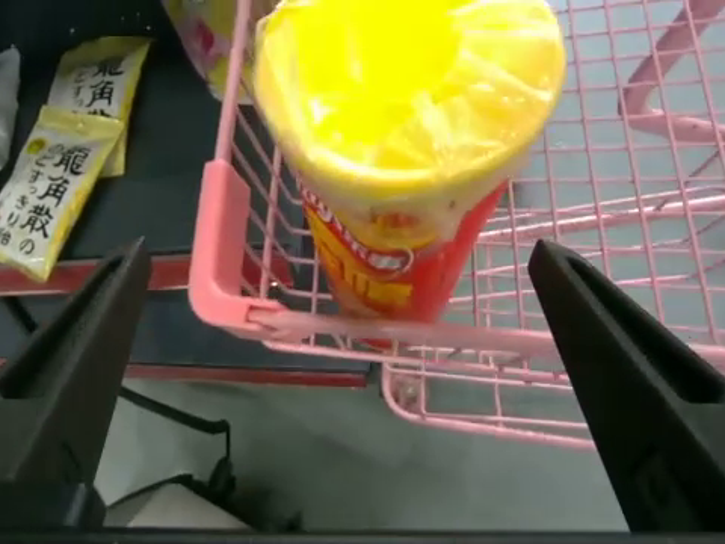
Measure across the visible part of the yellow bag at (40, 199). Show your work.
Actual size ≈ 18.5 cm
Endpoints: (8, 263), (84, 115)
Size in the image = √((84 - 8)² + (263 - 115)²) = 166 px
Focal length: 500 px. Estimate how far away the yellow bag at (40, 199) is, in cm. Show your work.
Distance from the camera = focal length · actual size / size in the image = 500 · 18.5 / 166 = 55.7 cm
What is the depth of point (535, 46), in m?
0.10
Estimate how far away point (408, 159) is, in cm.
10.0
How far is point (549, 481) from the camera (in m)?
0.78
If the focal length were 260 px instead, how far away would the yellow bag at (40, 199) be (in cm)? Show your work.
Distance from the camera = focal length · actual size / size in the image = 260 · 18.5 / 166 = 29.0 cm
